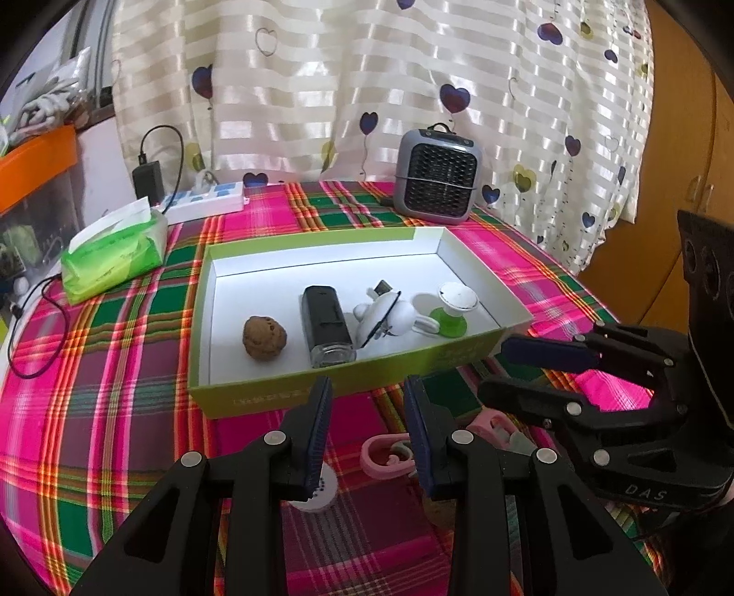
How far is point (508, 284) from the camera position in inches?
11.48

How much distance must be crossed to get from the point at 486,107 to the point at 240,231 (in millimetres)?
513

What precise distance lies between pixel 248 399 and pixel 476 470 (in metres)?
0.119

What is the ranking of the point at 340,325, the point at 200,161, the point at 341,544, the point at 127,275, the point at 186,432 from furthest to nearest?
1. the point at 200,161
2. the point at 127,275
3. the point at 340,325
4. the point at 186,432
5. the point at 341,544

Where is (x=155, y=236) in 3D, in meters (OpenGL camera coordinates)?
(-0.220, 0.078, -0.224)

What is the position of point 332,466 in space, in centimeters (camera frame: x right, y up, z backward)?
(-1.9, -8.3, -13.5)

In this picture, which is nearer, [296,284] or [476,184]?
[296,284]

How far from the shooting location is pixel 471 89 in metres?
0.397

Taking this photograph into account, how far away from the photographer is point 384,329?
0.671 feet

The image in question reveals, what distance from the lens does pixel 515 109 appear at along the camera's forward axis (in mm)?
448

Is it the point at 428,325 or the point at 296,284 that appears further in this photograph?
the point at 296,284

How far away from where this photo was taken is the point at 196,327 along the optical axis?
15.5 centimetres

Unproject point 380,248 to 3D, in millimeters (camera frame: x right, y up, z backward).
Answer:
(13, 64, -280)

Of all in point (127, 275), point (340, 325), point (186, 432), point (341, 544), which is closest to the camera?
point (341, 544)

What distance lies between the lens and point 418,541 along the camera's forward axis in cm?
10.6

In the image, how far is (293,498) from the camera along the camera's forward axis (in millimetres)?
65

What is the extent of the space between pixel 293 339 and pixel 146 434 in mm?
125

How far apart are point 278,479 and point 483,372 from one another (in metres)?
0.171

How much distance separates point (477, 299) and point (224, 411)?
19.2 cm

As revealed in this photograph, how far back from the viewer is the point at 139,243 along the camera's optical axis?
212 millimetres

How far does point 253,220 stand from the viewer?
0.338 meters

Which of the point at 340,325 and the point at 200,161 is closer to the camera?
the point at 340,325

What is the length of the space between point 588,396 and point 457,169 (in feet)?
1.034
